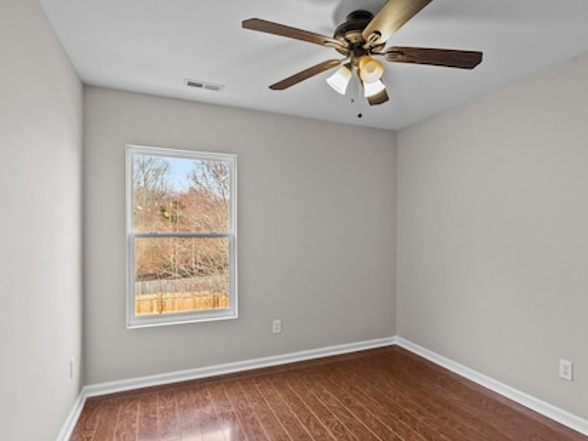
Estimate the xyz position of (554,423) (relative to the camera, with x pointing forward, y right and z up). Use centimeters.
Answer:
(245, 183, -142)

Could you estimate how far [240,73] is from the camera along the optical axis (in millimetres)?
2936

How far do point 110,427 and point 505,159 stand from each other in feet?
11.6

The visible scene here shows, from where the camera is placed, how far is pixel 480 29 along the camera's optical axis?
2203 millimetres

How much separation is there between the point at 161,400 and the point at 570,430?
9.76ft

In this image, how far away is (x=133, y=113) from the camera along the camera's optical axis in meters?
3.37

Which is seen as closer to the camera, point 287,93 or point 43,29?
point 43,29

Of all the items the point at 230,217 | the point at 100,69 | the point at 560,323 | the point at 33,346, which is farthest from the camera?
the point at 230,217

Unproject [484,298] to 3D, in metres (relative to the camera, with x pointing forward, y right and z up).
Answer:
(3.13, 1.67, -0.68)

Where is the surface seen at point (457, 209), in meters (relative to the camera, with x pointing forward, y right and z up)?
(3.47, 1.56, 0.10)

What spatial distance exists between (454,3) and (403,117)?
6.30 ft

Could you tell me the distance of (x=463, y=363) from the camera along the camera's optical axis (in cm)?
333

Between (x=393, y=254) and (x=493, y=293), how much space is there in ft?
4.55

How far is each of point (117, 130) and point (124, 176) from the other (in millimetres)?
377

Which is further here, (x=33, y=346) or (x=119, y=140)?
(x=119, y=140)

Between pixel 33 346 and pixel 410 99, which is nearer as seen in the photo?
pixel 33 346

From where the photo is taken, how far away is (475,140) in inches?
129

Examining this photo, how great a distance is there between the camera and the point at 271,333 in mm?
3743

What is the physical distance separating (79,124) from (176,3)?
146 cm

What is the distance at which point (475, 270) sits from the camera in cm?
324

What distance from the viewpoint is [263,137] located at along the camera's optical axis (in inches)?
149

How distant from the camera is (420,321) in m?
3.91

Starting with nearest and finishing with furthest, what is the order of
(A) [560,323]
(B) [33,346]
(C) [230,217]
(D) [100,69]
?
(B) [33,346]
(A) [560,323]
(D) [100,69]
(C) [230,217]
